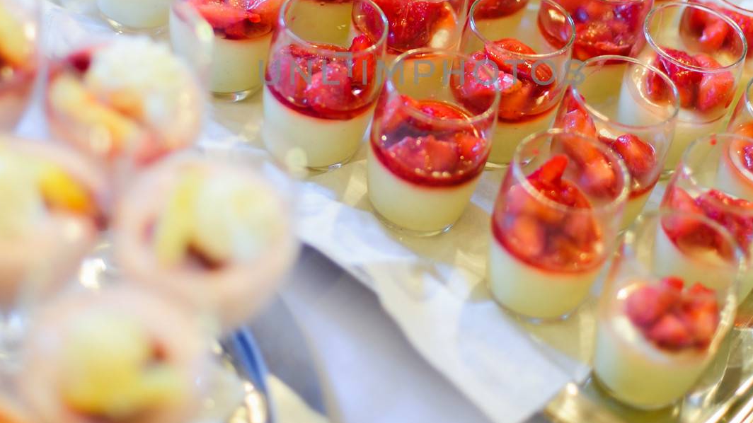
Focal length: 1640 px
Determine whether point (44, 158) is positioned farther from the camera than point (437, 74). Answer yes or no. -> no
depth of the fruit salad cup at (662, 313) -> ~61.8 centimetres
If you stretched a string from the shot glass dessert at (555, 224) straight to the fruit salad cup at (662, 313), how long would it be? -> ~5.3 centimetres
